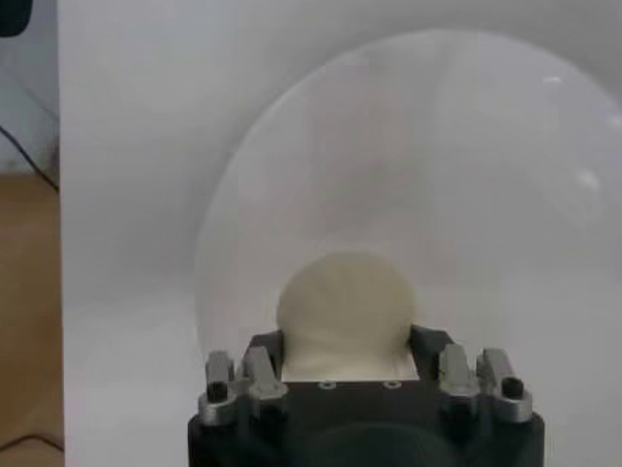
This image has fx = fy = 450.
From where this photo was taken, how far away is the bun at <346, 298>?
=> approx. 229mm
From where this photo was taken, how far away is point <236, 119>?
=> approx. 277mm
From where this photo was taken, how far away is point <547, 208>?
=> approx. 286mm
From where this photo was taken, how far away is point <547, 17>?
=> approx. 288mm
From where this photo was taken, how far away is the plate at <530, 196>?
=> approx. 285mm
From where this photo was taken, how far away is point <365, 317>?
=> approx. 226mm
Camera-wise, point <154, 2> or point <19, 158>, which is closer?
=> point <154, 2>
